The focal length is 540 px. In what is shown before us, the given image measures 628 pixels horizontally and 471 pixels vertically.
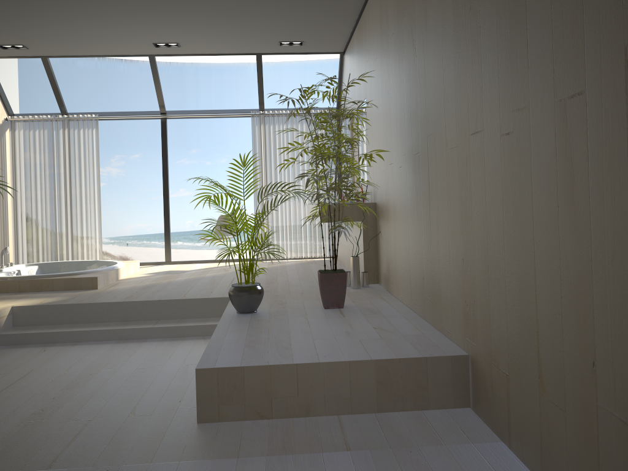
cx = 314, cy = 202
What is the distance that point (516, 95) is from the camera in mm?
2102

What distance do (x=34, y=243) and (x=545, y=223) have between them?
23.5 ft

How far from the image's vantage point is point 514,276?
2.17 metres

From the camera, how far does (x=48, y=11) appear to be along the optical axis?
5.33 meters

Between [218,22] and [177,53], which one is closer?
[218,22]

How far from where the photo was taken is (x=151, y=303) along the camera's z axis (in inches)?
182

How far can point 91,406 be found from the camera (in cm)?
290

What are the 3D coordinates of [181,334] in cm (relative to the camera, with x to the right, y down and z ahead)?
(-107, 106, 438)

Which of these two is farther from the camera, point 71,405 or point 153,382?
point 153,382

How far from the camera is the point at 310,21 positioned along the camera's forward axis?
19.2 feet

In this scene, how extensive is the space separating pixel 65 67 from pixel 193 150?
4446 millimetres

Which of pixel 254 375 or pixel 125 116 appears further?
pixel 125 116

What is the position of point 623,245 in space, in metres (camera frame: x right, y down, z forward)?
(0.84, 0.12, 1.48)

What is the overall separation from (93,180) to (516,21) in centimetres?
660

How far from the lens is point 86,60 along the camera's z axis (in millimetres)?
16496

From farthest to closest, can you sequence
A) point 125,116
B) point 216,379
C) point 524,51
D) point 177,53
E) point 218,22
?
1. point 125,116
2. point 177,53
3. point 218,22
4. point 216,379
5. point 524,51

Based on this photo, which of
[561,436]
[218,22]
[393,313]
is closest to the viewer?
[561,436]

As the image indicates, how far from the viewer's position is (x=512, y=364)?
7.26ft

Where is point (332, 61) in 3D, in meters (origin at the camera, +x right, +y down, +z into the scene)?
(0.61, -4.64, 17.77)

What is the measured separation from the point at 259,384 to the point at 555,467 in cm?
134

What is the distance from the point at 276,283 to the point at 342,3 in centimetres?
285

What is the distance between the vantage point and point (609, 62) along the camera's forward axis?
1513mm

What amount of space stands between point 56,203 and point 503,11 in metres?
6.75
